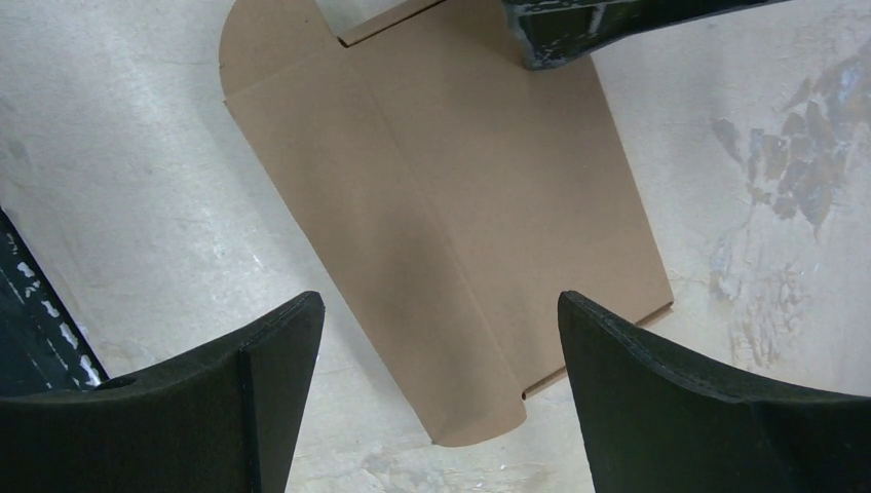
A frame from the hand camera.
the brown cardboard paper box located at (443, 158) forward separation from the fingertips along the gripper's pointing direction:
6.5 cm
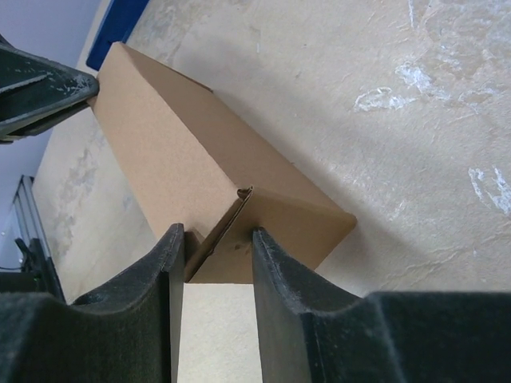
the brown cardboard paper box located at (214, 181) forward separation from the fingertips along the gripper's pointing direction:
1.1 cm
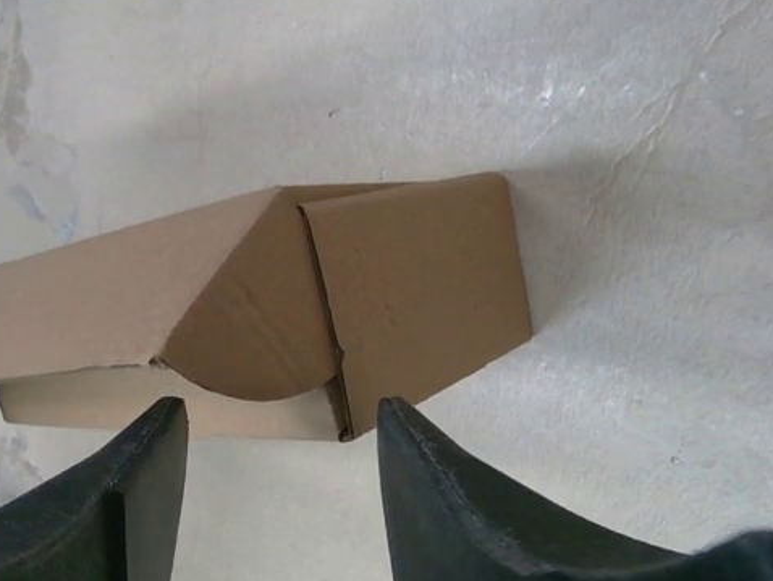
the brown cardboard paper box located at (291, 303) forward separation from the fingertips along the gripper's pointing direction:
1.6 cm
